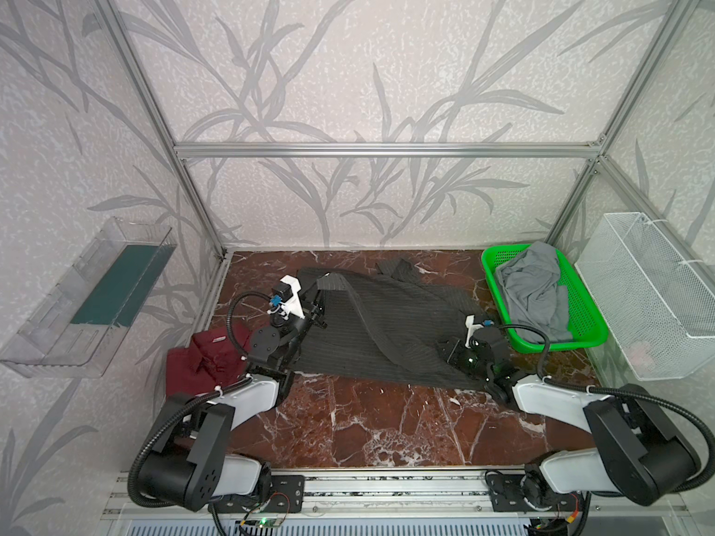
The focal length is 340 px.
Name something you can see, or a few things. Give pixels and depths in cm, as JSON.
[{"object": "aluminium cage frame", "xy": [181, 153], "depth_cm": 96.5}]
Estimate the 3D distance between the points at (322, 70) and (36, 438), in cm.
94.3
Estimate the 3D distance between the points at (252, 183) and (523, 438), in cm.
104.9
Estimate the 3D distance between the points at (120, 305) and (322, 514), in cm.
58.7
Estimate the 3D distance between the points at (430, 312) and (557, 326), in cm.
36.7
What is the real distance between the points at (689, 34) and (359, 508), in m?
1.241
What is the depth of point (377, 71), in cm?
84.0
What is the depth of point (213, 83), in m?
0.855
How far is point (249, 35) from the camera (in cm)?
77.9
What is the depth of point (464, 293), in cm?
110.8
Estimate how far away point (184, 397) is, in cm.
47.8
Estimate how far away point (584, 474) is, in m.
0.549
